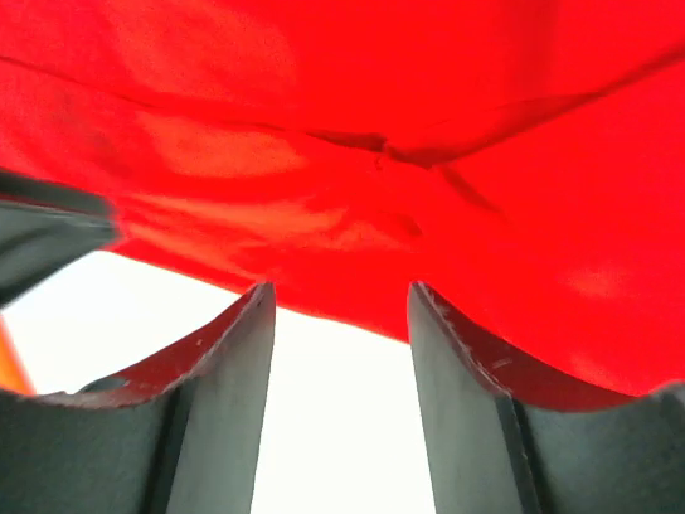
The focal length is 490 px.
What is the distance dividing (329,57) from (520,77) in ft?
0.283

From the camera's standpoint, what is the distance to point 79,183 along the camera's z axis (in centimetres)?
34.8

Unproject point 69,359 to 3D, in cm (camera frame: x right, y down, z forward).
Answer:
(-24.5, 9.2, 43.8)

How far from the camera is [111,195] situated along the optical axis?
333mm

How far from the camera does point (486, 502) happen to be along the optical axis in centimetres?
7.4

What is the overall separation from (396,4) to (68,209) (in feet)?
0.681

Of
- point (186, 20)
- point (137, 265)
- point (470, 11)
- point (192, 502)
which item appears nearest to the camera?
point (192, 502)

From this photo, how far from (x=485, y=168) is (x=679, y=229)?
0.077m

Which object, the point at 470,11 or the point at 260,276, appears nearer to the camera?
the point at 470,11

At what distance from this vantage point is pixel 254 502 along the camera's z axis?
0.386m

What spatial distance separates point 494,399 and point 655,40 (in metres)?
0.167

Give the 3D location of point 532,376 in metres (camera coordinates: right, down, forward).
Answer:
(0.031, 0.019, 0.080)

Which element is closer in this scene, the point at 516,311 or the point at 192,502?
the point at 192,502

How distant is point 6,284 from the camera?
25.4 cm

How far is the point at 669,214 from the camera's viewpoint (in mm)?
186

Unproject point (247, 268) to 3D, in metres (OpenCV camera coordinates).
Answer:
(-0.058, 0.007, 0.302)

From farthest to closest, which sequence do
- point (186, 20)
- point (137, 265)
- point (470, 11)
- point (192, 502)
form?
point (137, 265)
point (186, 20)
point (470, 11)
point (192, 502)

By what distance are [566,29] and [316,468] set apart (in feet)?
0.975

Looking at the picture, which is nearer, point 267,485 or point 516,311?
point 516,311

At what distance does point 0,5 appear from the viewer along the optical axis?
320 millimetres

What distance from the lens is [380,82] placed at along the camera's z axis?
220mm

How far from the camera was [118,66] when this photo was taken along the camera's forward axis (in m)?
0.292

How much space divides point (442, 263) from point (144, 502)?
0.627 feet
